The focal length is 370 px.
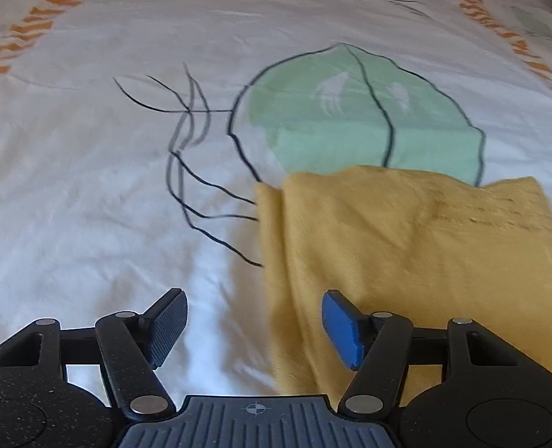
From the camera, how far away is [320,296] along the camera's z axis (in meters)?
0.183

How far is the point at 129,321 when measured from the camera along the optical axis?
98 millimetres

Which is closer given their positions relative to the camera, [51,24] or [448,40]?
[51,24]

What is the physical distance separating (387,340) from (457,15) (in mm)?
755

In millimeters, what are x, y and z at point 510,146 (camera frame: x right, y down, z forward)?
(240, -77, 309)

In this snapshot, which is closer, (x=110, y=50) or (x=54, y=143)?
(x=54, y=143)

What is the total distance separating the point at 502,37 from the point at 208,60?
629mm

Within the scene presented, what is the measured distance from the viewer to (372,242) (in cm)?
19.3

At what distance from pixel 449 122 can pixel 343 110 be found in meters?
0.112

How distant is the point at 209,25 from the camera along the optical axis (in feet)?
1.264

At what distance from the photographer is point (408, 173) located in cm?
25.6

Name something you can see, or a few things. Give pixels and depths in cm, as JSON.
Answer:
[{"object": "yellow knit garment", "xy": [415, 259], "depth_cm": 18.9}]

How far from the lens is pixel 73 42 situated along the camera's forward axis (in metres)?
0.327

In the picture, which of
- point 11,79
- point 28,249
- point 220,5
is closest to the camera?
point 28,249

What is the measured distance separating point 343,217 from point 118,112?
0.637ft

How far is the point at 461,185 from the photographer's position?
0.234m

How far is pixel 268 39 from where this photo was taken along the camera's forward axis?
1.239 ft

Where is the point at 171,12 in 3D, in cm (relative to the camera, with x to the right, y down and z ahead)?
(-13.2, -27.4, 39.9)
